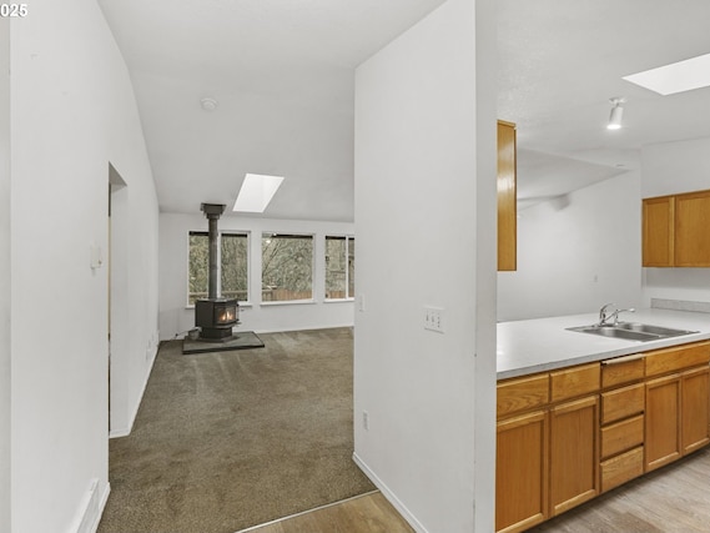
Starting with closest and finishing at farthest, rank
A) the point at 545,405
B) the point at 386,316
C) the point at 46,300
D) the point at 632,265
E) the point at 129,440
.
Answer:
the point at 46,300 < the point at 545,405 < the point at 386,316 < the point at 129,440 < the point at 632,265

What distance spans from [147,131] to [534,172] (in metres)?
4.82

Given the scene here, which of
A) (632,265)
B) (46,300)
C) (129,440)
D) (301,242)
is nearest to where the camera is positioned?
(46,300)

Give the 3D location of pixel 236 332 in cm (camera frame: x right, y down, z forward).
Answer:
(-213, 119, 721)

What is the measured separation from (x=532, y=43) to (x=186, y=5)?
73.1 inches

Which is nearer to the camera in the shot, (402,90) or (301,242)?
(402,90)

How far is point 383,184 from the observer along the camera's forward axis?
2374 mm

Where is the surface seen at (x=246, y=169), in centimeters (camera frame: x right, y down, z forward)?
(-138, -124, 508)

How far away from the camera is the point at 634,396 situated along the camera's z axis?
226cm

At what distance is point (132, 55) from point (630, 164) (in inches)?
229

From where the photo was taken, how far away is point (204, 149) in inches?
177

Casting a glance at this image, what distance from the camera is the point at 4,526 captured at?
0.83 m

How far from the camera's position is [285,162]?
500 cm

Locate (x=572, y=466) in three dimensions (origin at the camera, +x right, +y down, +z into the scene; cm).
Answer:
(113, 104, 202)

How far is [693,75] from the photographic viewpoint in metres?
2.73

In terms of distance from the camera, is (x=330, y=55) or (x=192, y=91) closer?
(x=330, y=55)

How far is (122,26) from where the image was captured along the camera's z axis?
7.58 feet

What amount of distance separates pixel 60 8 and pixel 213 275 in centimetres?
520

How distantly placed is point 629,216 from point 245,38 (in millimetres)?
5897

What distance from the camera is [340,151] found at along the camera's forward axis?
15.9ft

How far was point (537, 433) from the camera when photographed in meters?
1.89

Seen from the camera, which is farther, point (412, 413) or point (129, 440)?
point (129, 440)

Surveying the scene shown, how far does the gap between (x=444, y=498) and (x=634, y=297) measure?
17.0 ft
